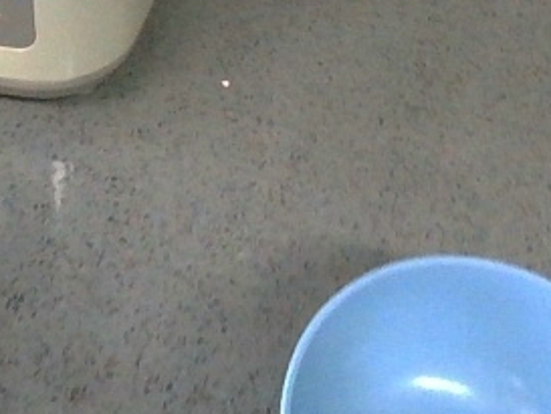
Checking: how far is the point at (210, 202) from my camera right now in m? Tell me briefly.
Answer: Depth: 0.353 m.
how far away is the point at (311, 378) from the camera in this shot
(Unit: m) Answer in a sentence.
Answer: That's 0.262 m.
Which is at a greater distance from the camera, the point at (174, 172) or the point at (245, 370)? Answer in a sentence.
Answer: The farther one is the point at (174, 172).
